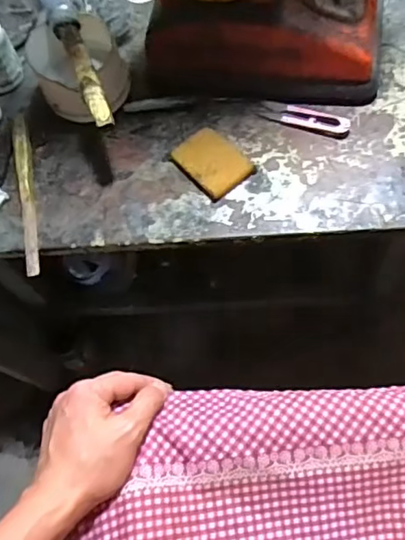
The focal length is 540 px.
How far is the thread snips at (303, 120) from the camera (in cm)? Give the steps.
Opposite edges: (258, 107), (350, 130)
Real size ≈ 9.5 cm
Size in the image = √((350 − 258)² + (130 − 107)²) = 95 px
Distance = focal length × real size / size in the image = 540 × 9.5 / 95 = 54.0 cm
